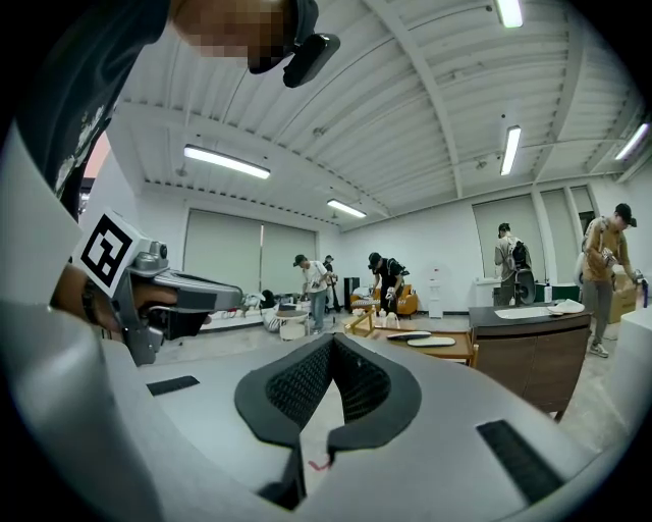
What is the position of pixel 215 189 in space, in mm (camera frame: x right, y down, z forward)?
(-2415, -1448, 2531)

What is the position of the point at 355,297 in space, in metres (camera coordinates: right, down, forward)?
(0.599, 1.052, 4.276)

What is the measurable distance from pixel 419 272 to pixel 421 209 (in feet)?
5.272

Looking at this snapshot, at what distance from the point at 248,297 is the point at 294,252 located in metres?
1.729

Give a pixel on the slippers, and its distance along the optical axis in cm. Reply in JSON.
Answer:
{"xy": [429, 340], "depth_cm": 72.9}

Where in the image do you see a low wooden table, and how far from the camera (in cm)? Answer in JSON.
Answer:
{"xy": [448, 353], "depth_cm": 57.7}

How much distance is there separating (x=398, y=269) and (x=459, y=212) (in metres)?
2.353

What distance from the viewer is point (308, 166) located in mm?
2129

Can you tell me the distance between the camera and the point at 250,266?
340.1 cm

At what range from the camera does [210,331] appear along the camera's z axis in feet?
7.934

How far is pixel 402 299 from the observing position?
342.4 centimetres

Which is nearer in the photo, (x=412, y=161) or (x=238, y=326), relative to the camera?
(x=412, y=161)

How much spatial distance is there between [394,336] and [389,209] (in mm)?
3770

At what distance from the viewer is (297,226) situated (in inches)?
165.04

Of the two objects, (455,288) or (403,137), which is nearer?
(403,137)

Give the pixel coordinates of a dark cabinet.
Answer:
(529, 351)

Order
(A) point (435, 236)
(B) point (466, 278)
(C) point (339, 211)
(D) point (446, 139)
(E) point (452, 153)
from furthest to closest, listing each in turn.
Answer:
1. (C) point (339, 211)
2. (A) point (435, 236)
3. (B) point (466, 278)
4. (E) point (452, 153)
5. (D) point (446, 139)

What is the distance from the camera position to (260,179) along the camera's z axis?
2.503m

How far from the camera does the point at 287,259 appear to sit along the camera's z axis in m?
4.091

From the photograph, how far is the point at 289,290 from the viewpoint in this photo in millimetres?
4025
